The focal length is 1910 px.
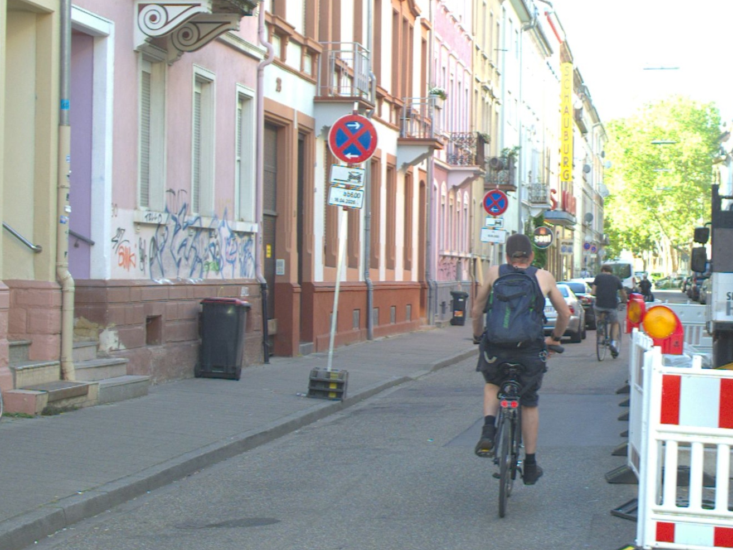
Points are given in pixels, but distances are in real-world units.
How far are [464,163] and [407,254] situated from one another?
9944 millimetres

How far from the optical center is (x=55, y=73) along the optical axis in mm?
19080

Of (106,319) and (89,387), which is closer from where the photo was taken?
(89,387)

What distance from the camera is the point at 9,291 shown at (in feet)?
57.2

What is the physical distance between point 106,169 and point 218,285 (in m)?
4.40

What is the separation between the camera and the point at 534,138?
7837cm

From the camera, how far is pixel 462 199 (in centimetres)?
5323

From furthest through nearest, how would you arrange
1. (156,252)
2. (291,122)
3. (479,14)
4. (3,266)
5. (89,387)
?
(479,14) > (291,122) > (156,252) > (89,387) > (3,266)

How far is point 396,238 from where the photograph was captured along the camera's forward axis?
41375mm

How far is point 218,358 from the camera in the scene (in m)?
24.8

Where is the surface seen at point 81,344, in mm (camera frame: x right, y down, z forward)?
(-2869, 695, 19307)

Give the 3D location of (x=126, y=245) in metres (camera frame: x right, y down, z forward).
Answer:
(-2.65, -0.32, 21.16)

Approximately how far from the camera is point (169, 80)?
2336cm

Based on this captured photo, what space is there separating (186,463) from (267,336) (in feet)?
42.1

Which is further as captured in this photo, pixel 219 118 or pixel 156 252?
pixel 219 118

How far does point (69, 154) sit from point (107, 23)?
185cm

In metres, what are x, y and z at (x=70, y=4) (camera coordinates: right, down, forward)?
(-2.94, -2.67, 19.07)

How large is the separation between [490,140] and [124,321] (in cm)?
4004

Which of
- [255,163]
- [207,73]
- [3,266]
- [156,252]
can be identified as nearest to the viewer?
[3,266]

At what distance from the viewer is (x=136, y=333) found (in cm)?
2151

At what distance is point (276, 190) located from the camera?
28.8 metres

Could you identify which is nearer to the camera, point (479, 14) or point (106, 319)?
point (106, 319)

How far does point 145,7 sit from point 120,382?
4680 mm
